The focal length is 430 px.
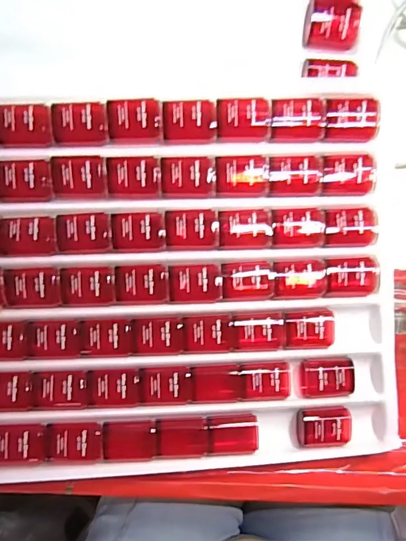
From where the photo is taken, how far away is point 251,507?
442mm

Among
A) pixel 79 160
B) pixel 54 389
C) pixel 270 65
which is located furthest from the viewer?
pixel 270 65

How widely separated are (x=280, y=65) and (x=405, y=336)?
258mm

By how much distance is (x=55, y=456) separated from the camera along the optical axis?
0.993 feet

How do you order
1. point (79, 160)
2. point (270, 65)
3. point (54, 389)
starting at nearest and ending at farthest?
point (54, 389), point (79, 160), point (270, 65)

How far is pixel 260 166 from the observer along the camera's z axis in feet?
1.208

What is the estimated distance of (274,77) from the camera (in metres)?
0.420

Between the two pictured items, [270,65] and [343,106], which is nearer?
[343,106]

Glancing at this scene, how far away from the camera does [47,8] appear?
0.446 metres

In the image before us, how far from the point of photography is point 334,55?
409mm

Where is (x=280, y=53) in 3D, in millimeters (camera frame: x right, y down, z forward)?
(66, -176, 422)

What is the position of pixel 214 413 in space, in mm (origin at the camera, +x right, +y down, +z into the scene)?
(9, 118, 334)

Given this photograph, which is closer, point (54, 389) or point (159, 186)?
point (54, 389)

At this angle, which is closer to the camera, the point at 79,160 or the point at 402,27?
the point at 79,160

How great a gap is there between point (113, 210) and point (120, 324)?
0.093m

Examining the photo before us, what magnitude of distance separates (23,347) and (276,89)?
0.305 metres

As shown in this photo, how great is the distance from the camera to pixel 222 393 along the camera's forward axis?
0.337m

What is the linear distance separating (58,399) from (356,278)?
255 millimetres

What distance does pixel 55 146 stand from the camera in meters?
0.370

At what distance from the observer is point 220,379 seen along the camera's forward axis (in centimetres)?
33.8

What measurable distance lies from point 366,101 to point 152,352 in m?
0.255

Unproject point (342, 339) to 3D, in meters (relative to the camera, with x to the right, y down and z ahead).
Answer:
(0.121, 0.064, 0.371)

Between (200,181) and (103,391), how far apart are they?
0.182 m
